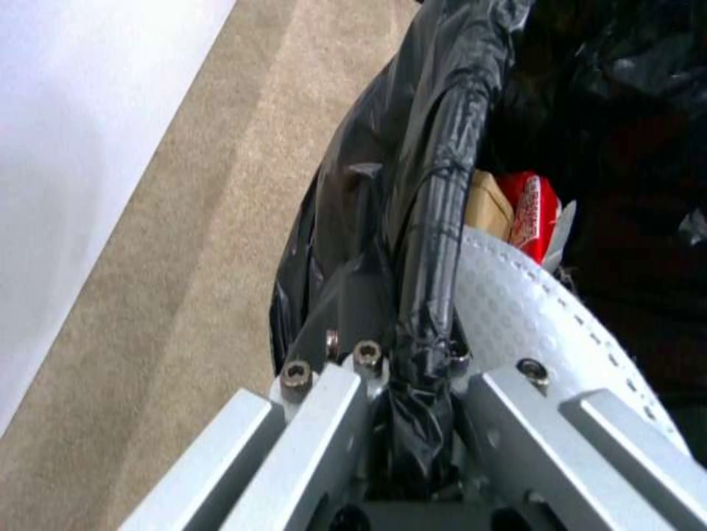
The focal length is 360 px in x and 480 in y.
Taking depth into account, the spot at (x=247, y=439) and the spot at (x=341, y=290) are 5 centimetres apart.
The spot at (x=206, y=372) appears at a camera distance of 46 centimetres.
Of the spot at (x=97, y=161) and the spot at (x=136, y=121), the camera is closer to the spot at (x=97, y=161).
The picture puts the spot at (x=364, y=184) at a depth of 13 centimetres.
The 3D distance between the spot at (x=97, y=161) and the spot at (x=364, y=184) comes to 40 centimetres.
From the camera's viewpoint, the farther of the spot at (x=380, y=25) and the spot at (x=341, y=290) is the spot at (x=380, y=25).
